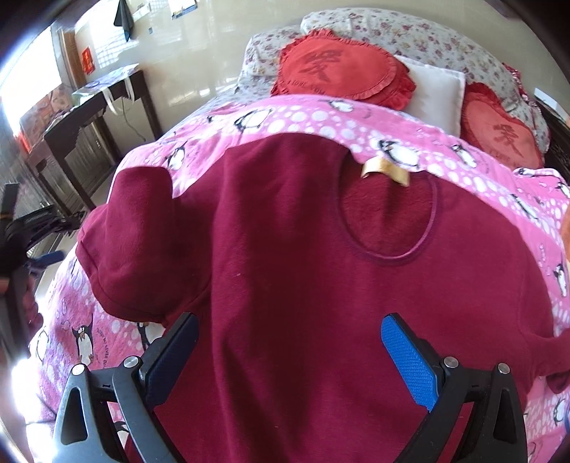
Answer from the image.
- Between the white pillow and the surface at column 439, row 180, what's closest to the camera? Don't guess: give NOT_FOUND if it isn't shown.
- the surface at column 439, row 180
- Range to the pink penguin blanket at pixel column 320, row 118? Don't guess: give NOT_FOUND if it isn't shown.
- approx. 23.0 centimetres
